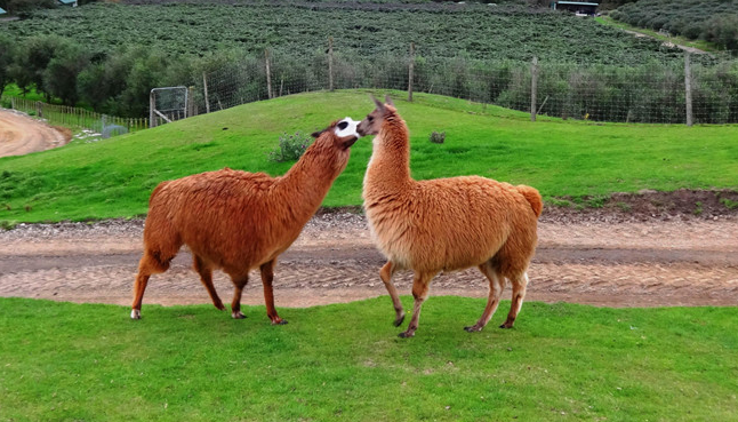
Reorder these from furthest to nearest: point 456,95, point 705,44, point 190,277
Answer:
point 705,44 > point 456,95 > point 190,277

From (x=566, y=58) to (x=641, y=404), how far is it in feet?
124

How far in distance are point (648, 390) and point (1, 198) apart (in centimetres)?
1862

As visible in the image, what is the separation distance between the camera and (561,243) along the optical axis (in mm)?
12555

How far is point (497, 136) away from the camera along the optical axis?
62.6ft

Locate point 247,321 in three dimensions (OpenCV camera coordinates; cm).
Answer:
(-163, 148, 806)

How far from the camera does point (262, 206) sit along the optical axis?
7.58 meters

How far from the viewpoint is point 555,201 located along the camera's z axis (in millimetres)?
14437

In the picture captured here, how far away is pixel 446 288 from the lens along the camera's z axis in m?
10.7

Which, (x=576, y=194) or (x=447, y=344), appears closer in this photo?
(x=447, y=344)

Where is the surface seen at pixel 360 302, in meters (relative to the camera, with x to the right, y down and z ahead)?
(-0.13, 1.40, 9.24)

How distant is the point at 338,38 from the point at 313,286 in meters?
46.8

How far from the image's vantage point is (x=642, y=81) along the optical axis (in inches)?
945

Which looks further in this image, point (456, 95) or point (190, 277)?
point (456, 95)

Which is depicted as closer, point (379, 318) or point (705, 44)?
point (379, 318)

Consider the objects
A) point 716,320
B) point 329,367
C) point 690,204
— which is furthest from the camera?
point 690,204

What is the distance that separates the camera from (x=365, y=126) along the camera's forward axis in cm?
761

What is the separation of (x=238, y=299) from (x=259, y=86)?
22911 millimetres

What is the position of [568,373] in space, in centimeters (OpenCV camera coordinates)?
(210, 171, 637)

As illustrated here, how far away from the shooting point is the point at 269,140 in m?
20.1

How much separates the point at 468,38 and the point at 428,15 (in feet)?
73.9

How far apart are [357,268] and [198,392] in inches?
239

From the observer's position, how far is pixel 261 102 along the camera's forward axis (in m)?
26.0
